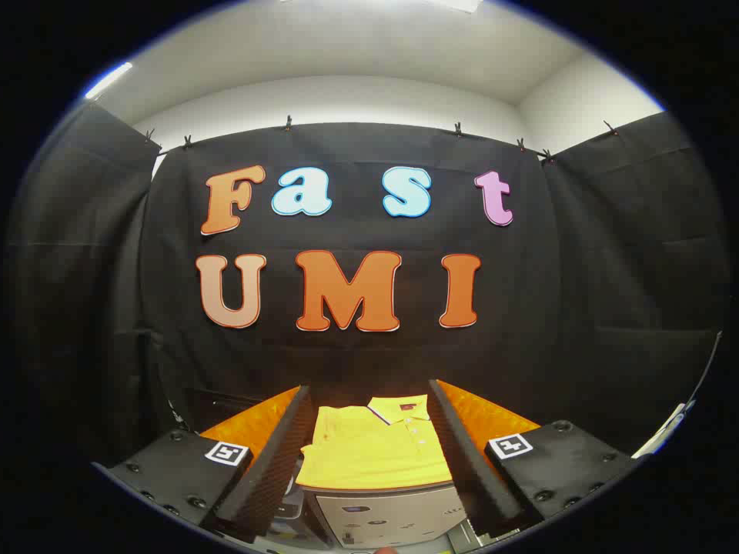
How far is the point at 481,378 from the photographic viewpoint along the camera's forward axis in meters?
0.907

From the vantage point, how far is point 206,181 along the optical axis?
2.997ft

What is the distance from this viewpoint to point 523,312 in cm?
94.7

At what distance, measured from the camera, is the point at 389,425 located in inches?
17.76

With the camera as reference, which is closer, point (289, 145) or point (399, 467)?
point (399, 467)

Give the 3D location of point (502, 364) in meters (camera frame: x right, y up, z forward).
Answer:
(0.575, -0.425, 0.919)

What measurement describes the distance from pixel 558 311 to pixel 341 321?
1.018 m

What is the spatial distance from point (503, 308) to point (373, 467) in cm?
87.1

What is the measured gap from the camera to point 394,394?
877 mm

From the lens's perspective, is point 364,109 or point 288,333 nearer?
point 288,333

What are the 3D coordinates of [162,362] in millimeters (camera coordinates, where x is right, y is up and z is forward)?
(-849, -391, 714)

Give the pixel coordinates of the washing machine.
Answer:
(383, 518)

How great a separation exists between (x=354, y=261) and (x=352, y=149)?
57.7cm

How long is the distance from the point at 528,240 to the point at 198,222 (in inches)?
57.99

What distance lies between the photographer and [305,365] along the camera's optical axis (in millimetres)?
864

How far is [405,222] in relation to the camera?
3.085 feet

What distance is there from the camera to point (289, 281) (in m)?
0.887

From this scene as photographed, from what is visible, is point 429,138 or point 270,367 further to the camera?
point 429,138
